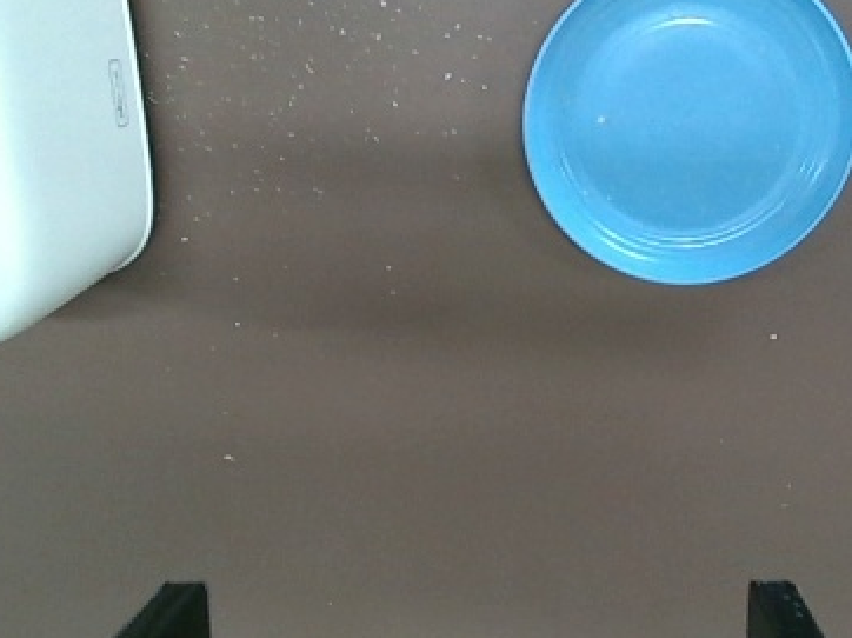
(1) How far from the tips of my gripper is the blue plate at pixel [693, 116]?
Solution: 42.6 centimeters
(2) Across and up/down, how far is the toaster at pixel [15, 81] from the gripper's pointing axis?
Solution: left 22.7 centimeters, then up 12.0 centimeters
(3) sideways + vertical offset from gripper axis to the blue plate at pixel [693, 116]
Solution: right 10.2 centimeters, then up 11.3 centimeters
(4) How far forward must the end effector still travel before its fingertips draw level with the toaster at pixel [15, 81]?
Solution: 25.4 centimeters
